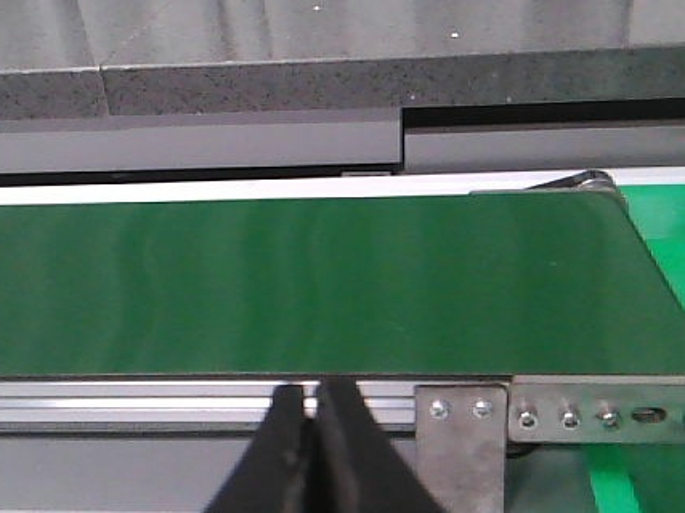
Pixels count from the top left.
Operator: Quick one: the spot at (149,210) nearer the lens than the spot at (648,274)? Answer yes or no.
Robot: no
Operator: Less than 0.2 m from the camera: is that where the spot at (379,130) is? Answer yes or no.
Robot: no
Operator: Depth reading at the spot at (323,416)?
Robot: 0.101 m
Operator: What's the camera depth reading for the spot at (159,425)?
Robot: 0.312 m
